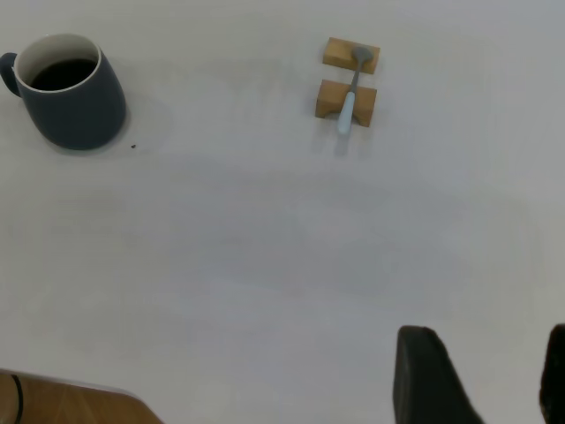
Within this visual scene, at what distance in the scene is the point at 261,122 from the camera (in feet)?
1.91

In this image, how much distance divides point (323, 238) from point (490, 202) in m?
0.17

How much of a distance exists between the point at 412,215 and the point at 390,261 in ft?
0.18

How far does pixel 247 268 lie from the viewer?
1.640 feet

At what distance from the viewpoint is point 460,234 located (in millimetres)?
525

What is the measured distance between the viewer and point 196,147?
56.3 centimetres

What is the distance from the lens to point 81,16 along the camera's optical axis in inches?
25.51

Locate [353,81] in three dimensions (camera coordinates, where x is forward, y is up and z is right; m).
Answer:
(0.594, 0.150, 0.083)

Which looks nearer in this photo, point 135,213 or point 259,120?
point 135,213

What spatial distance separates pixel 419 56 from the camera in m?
0.64

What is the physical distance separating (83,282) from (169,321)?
3.45 inches

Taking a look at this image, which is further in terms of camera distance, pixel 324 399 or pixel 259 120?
pixel 259 120

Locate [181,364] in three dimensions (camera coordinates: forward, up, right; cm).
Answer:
(45.7, -12.5, -8.2)

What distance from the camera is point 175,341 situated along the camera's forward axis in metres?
0.47

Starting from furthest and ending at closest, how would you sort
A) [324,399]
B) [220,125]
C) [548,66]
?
[548,66], [220,125], [324,399]

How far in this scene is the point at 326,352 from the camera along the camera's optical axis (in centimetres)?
46.6

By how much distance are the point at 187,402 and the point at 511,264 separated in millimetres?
321

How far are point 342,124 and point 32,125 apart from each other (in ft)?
1.07

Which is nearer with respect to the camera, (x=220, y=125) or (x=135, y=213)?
(x=135, y=213)

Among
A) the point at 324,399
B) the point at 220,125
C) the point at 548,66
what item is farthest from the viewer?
the point at 548,66

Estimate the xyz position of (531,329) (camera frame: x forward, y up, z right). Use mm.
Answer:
(482, -100, 225)

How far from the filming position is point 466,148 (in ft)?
1.88

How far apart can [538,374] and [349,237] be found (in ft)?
0.66
